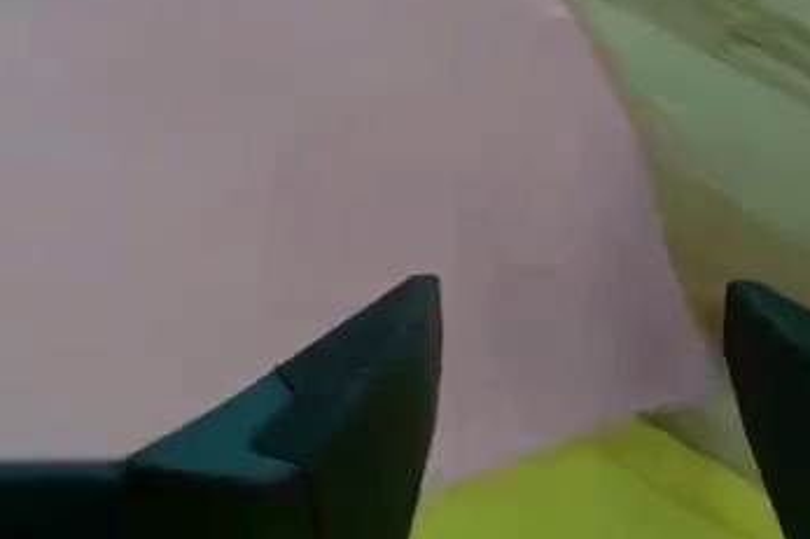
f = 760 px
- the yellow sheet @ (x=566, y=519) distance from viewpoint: 13cm
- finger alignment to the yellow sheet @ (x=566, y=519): left: 0cm and down: 5cm
